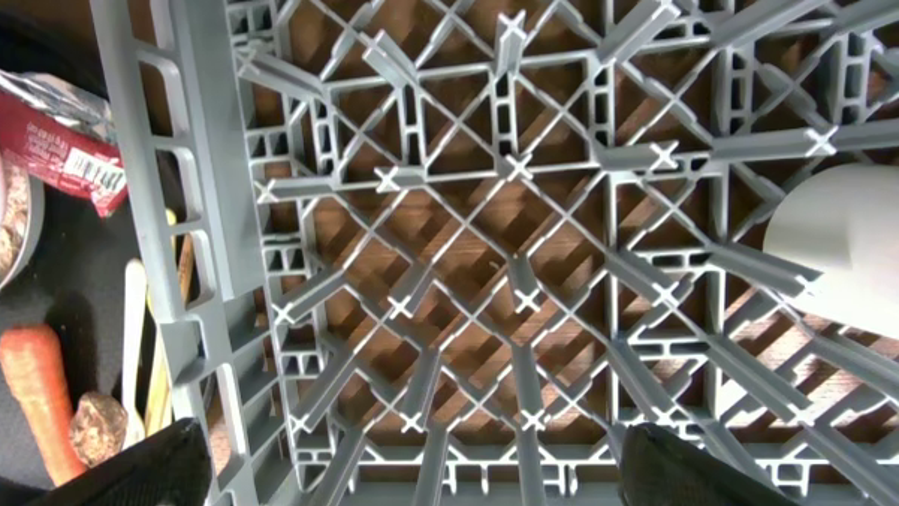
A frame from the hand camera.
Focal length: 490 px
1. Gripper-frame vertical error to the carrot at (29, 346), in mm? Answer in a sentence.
The TCP, moving up or down in the gripper frame to center on the carrot at (29, 346), needs to go 107 millimeters down.
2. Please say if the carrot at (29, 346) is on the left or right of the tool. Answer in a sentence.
To center on the carrot at (29, 346), the arm must translate left.
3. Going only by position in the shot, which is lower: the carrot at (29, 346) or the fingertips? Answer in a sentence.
In the shot, the fingertips appear lower than the carrot at (29, 346).
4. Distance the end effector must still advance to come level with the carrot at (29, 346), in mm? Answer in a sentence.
The axial distance from the jaws to the carrot at (29, 346) is 193 millimeters.
